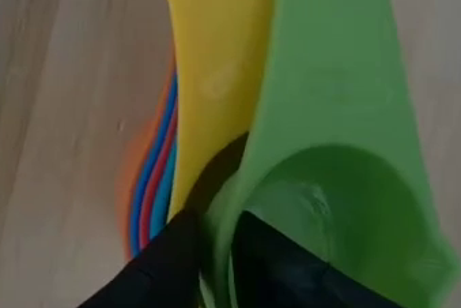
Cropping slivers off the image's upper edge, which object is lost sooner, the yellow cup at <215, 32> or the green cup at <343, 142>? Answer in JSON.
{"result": "the yellow cup"}

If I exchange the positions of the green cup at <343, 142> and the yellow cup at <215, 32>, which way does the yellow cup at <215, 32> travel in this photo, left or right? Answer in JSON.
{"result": "right"}

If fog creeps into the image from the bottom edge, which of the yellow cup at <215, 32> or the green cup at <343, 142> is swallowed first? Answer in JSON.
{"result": "the green cup"}

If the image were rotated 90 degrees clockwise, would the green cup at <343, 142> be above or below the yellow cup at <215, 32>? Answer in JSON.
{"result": "below"}

